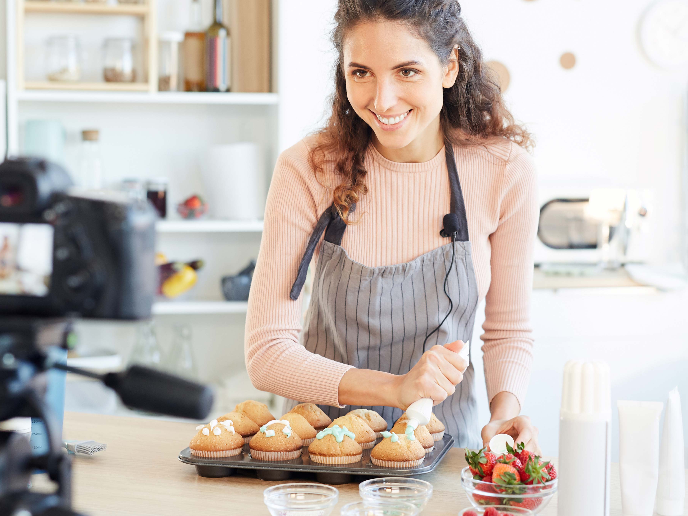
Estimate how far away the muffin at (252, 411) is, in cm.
149.6
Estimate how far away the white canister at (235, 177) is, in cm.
316.2
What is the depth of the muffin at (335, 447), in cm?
138.0
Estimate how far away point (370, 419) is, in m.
1.503
